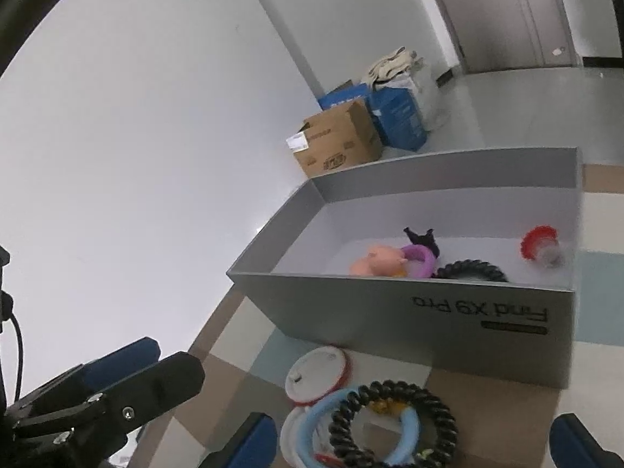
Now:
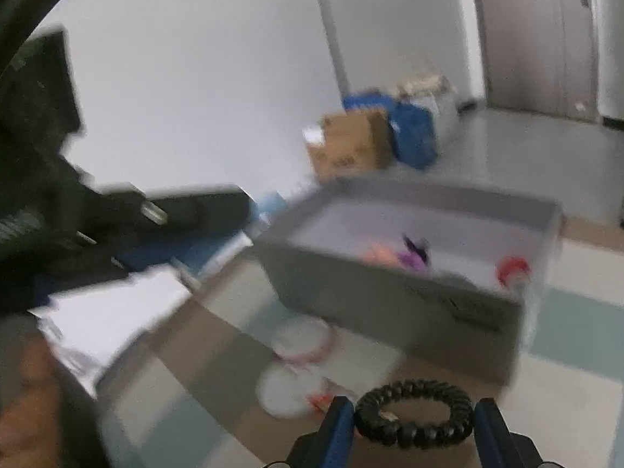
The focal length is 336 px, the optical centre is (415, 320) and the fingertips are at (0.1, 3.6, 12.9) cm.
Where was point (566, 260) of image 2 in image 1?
[594, 216]
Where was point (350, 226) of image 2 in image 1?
[344, 232]
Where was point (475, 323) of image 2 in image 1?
[515, 325]
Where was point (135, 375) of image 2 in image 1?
[156, 439]
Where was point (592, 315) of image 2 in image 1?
out of view
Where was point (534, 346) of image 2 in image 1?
[580, 330]
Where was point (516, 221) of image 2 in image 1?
[533, 181]
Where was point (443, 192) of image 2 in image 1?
[442, 165]
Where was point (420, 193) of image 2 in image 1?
[416, 172]
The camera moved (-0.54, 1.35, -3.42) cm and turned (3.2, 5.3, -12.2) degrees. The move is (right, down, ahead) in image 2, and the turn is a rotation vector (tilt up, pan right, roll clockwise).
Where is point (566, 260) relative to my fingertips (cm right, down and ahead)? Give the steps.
In image 1: (594, 216)
Lens distortion: too large to triangulate
Depth by eye: about 23.6 cm
Right of the camera: about 11.5 cm
Down from the camera: about -4.6 cm
From the fingertips = (right, down, depth) - fingertips = (11.5, -4.6, 23.6) - (0.1, 3.6, 12.9) = (11.4, -8.2, 10.7) cm
Would closing now pinch that exact spot? no
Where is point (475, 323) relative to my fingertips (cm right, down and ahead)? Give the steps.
In image 1: (515, 325)
Lens distortion: small
Without the rotation = (515, 325) rotated by (-3.2, -5.3, 12.2) degrees = (477, 361)
Disparity in y = 361 - 323 = 38 px
Pixels from centre = 361 - 320 = 41 px
Depth = (focal length * move down - pixels from centre * move ahead) / disparity = (336 * 1.35 - 41 * (-3.42)) / 38 = (453.6 - (-140.22)) / 38 = 593.82 / 38 = 15.6 cm
Right of the camera = (x - centre x) * depth / focal length = (475 - 415) * 15.6 / 336 = 2.8 cm
Down from the camera = (y - centre y) * depth / focal length = (323 - 320) * 15.6 / 336 = 0.1 cm
From the fingertips = (right, down, depth) - fingertips = (2.8, 0.1, 15.6) - (0.1, 3.6, 12.9) = (2.7, -3.5, 2.7) cm
Would closing now pinch that exact spot? no
